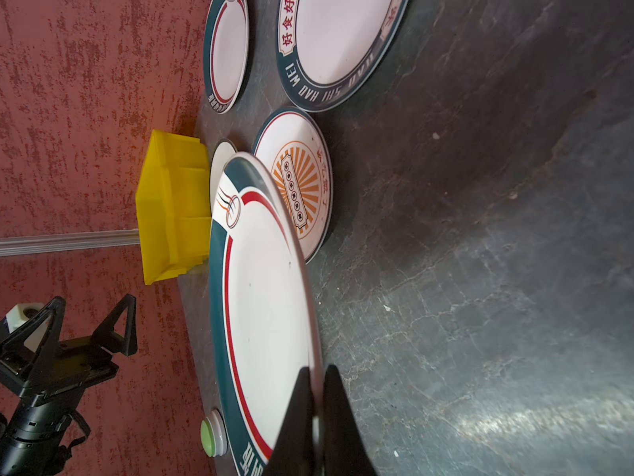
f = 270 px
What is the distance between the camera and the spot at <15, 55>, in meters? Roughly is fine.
0.41 meters, roughly.
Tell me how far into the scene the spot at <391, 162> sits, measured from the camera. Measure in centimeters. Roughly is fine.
I'd estimate 23 centimeters.
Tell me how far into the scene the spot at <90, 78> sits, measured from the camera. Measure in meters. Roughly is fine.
The camera is 0.48 meters from the spot at <90, 78>.
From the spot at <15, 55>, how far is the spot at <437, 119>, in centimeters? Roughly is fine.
I get 64 centimeters.
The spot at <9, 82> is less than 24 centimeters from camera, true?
No.
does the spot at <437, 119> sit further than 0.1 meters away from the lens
Yes.
